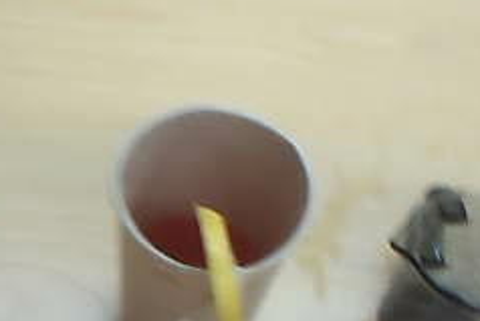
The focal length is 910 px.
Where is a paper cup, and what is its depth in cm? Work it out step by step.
Position in the image: (160, 287)
Edge pixels: (180, 318), (232, 112)
Size in the image = √((232 − 180)² + (318 − 112)²) = 212 px
Real size ≈ 7.9 cm
Distance from the camera = focal length × real size / size in the image = 910 × 7.9 / 212 = 33.9 cm
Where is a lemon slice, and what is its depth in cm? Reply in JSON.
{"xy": [220, 271], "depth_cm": 28.3}
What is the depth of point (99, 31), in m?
0.515
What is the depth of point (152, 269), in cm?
31.1
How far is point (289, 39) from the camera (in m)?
0.533
